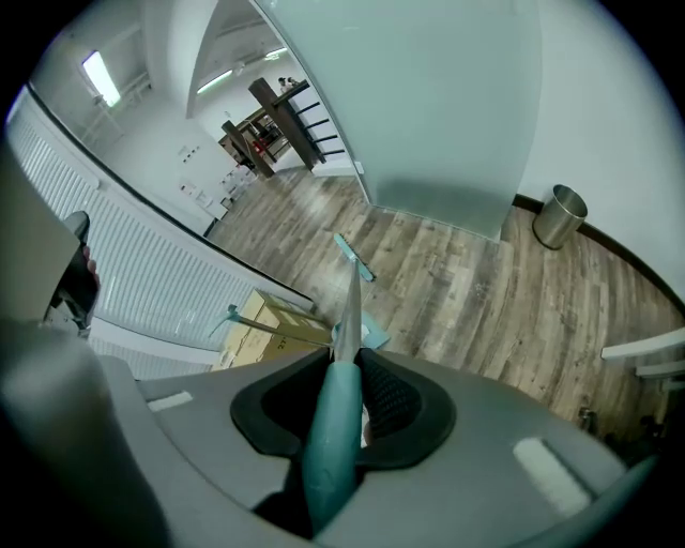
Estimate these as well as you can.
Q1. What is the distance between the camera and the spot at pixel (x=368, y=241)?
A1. By my estimate, the spot at pixel (x=368, y=241) is 107.9 centimetres from the camera.

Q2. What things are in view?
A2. A gripper holding a teal-handled tool, a cardboard box, a metal bin, a frosted glass panel and a wood-look floor are in view.

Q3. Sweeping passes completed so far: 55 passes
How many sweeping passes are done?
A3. 55 sweeping passes have been completed.

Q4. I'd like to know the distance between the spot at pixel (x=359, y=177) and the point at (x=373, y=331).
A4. The estimated distance from the point at (x=373, y=331) to the spot at pixel (x=359, y=177) is 98.5 centimetres.

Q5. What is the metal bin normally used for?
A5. Holding rubbish

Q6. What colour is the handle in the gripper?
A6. Teal

